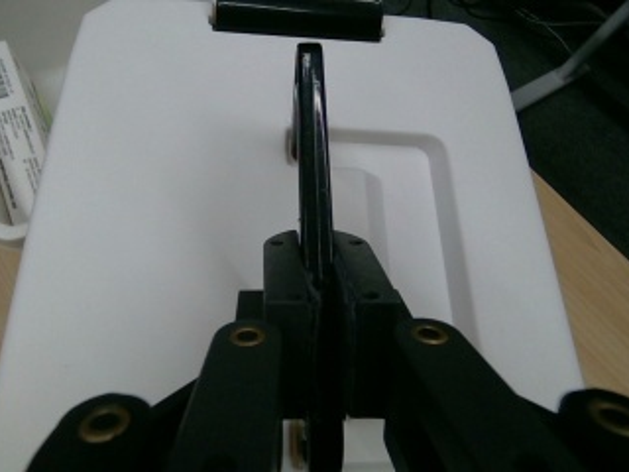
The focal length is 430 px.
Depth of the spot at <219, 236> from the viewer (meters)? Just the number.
0.138

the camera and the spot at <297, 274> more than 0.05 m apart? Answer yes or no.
yes

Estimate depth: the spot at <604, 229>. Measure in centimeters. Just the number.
131.4

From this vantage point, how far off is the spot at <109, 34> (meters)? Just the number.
0.161

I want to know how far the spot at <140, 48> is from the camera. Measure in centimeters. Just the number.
16.2

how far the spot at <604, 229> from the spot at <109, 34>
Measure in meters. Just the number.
1.478

